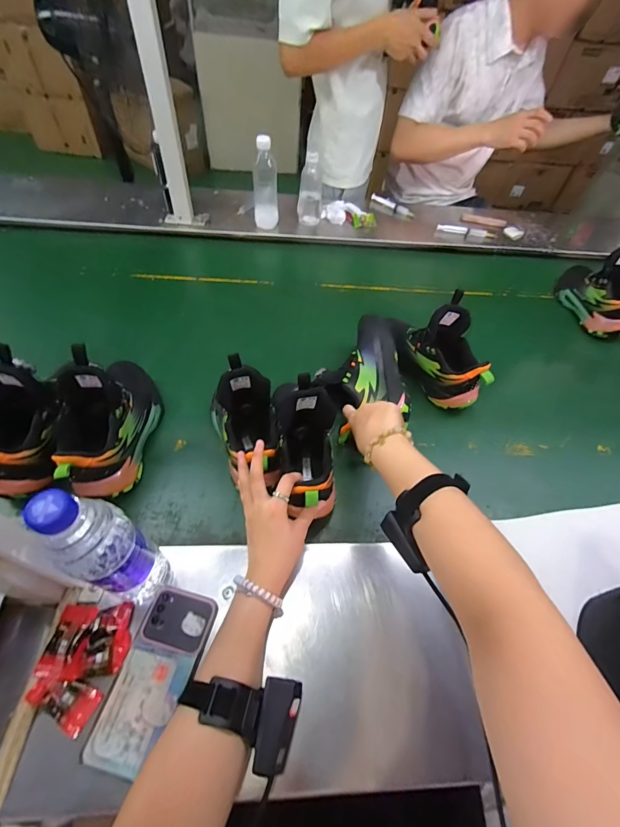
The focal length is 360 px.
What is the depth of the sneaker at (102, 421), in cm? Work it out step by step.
Edge pixels: (83, 344), (83, 497)
Real span across the line of sight ≈ 21.9 cm
Span in the image = 497 - 344 = 153 px
Distance = focal length × real span / span in the image = 360 × 21.9 / 153 = 51.5 cm
